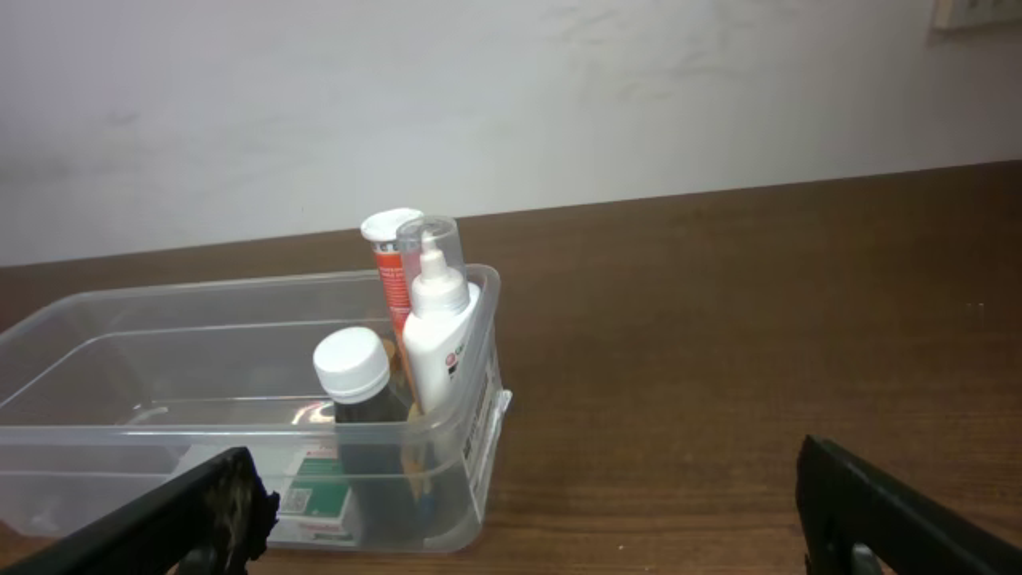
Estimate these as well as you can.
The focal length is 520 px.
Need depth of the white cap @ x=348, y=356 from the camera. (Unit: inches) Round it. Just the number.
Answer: 9
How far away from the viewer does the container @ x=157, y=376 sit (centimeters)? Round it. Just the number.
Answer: 38
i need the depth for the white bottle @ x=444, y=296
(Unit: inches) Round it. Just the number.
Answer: 10
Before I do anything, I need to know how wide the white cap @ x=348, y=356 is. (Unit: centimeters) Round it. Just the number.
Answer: 3
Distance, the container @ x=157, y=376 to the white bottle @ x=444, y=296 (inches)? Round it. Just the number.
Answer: 11
